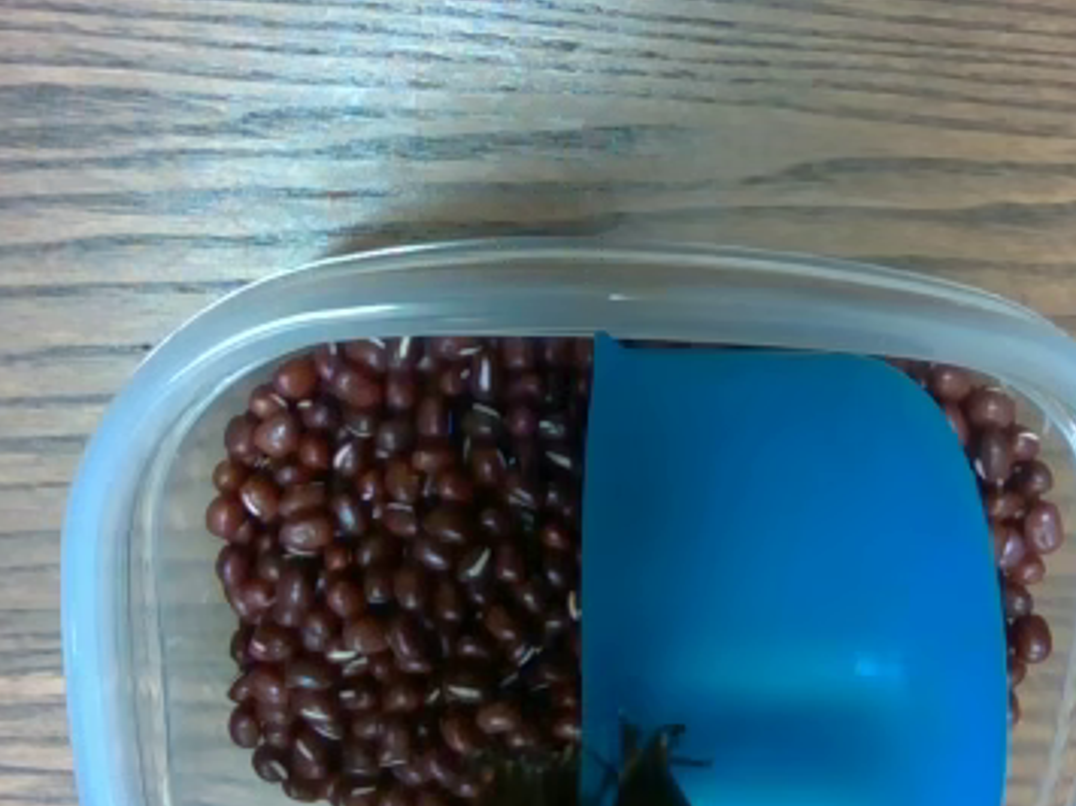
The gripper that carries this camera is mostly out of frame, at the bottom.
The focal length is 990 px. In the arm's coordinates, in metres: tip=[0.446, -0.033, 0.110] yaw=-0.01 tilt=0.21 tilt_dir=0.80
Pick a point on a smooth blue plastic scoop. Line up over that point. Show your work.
Smooth blue plastic scoop: pixel (789, 568)
Where the gripper would land: (552, 553)
Error right in the picture ≈ 0.027 m
Error up in the picture ≈ 0.011 m
Picture right, in the arm's axes = (cos(yaw), sin(yaw)) = (cos(-0.01), sin(-0.01)) = (1.000, -0.010)
Picture up, in the arm's axes = (-sin(yaw), cos(yaw)) = (0.010, 1.000)
Move = error right × picture right + error up × picture up = 0.027 × (1.000, -0.010) + 0.011 × (0.010, 1.000) = (0.027, 0.011) m
New position = tip + move = (0.446, -0.033) + (0.027, 0.011) = (0.473, -0.022) m
Length of the move = √(0.027² + 0.011²) = 0.029 m
Lined up to begin with (within 0.02 m)? 0.029 ≥ 0.02, so no
